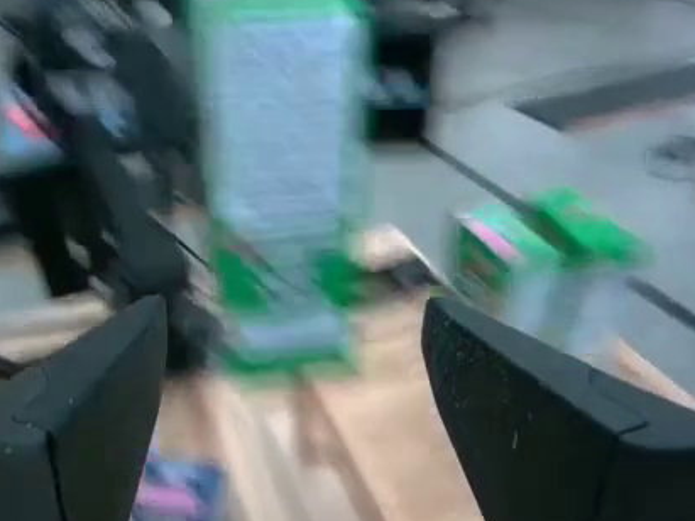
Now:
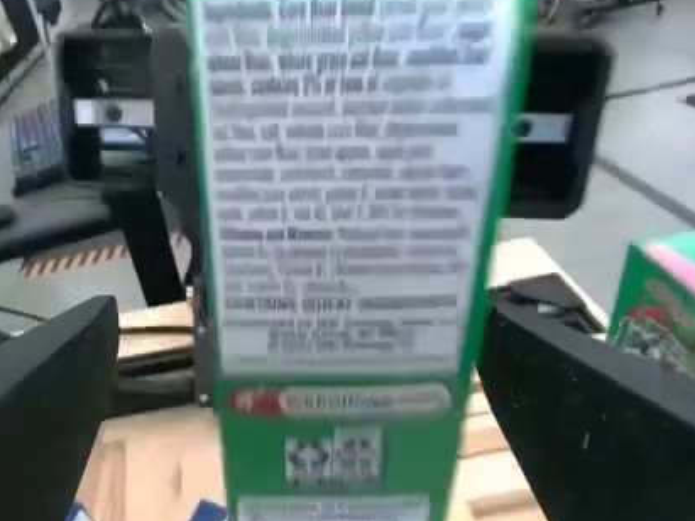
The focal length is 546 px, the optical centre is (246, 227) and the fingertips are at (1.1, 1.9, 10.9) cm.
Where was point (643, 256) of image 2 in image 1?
[464, 228]
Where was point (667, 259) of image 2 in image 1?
[478, 231]
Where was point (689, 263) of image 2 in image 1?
[491, 232]
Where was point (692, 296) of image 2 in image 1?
[492, 253]
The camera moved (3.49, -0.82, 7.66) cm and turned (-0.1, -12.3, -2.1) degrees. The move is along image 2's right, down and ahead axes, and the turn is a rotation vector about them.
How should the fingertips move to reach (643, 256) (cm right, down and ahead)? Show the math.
In image 1: (464, 228)
Lens distortion: small, but the shift is too small to rely on once the turn is undone
Depth ≈ 27.6 cm
Right of the camera ≈ 20.3 cm
Down from the camera ≈ 1.5 cm
Offset = (right, down, depth) − fingertips = (20.3, 1.5, 27.6) − (1.1, 1.9, 10.9) = (19.2, -0.4, 16.7) cm
If I closed now, would that point be between the fingertips? no
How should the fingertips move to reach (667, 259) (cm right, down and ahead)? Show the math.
In image 1: (478, 231)
Lens distortion: small, but the shift is too small to rely on once the turn is undone
Depth ≈ 26.4 cm
Right of the camera ≈ 20.6 cm
Down from the camera ≈ 1.6 cm
Offset = (right, down, depth) − fingertips = (20.6, 1.6, 26.4) − (1.1, 1.9, 10.9) = (19.5, -0.3, 15.5) cm
If I closed now, would that point be between the fingertips? no
